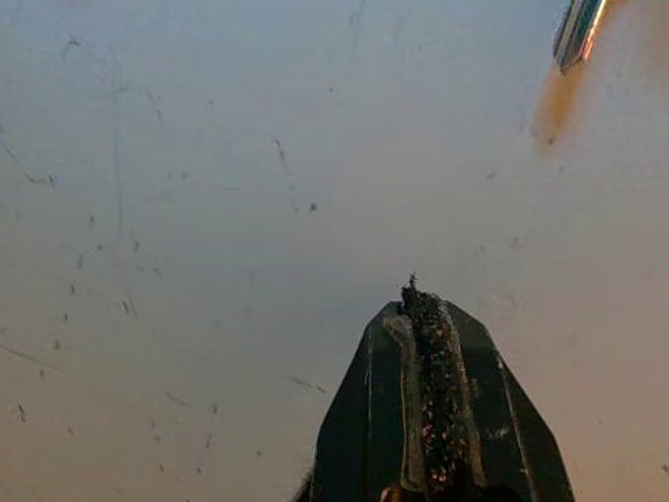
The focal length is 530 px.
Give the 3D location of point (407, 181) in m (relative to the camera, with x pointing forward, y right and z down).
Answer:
(0.124, 0.017, -0.016)

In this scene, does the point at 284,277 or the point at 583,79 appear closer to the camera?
the point at 583,79

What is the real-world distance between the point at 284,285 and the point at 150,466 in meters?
0.092

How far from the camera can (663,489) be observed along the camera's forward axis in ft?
0.423

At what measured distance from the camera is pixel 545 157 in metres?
0.113

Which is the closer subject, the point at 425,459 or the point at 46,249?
the point at 425,459

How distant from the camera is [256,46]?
125 mm

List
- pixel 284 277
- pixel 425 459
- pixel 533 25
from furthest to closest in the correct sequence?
1. pixel 284 277
2. pixel 533 25
3. pixel 425 459

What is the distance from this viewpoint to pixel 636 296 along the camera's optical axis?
116 millimetres

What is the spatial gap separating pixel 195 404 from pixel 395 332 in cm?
10.3

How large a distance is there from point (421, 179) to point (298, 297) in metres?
0.047

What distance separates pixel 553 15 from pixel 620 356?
0.078 m

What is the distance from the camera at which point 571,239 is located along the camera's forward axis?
11.7cm

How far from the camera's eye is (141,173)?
14.7cm

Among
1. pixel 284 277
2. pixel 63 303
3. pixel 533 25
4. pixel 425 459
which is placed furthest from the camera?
pixel 63 303

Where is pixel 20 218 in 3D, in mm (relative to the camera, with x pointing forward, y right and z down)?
(166, -95, -10)

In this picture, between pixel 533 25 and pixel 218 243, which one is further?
pixel 218 243

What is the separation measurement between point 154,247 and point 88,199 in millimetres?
24

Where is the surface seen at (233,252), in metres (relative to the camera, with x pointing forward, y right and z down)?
(0.146, -0.027, 0.000)

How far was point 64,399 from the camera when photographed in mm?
189

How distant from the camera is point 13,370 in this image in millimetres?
191

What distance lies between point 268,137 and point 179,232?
0.039 metres

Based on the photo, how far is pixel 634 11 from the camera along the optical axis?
99 millimetres
